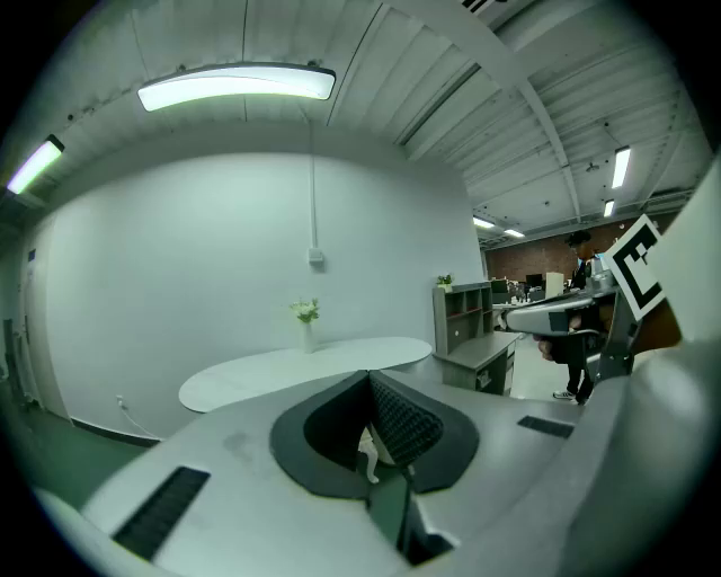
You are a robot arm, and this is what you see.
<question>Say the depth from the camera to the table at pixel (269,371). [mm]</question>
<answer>638 mm</answer>
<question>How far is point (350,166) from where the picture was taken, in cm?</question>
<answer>117.3 cm</answer>
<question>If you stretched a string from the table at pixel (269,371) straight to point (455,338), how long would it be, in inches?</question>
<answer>63.3 in</answer>
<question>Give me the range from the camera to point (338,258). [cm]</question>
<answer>111.2 cm</answer>
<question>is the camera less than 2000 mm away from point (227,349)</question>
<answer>Yes</answer>
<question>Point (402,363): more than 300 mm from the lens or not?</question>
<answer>Yes</answer>
